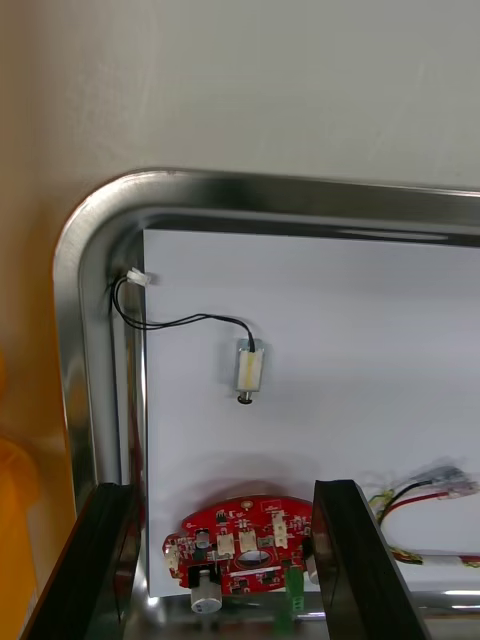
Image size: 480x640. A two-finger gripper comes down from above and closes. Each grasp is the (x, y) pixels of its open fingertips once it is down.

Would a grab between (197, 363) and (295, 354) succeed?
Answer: Yes

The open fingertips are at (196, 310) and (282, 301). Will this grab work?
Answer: No

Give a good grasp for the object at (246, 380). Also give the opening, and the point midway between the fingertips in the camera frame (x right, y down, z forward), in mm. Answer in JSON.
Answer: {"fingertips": [[205, 363], [286, 353]], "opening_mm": 36, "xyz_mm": [7, 21, 174]}

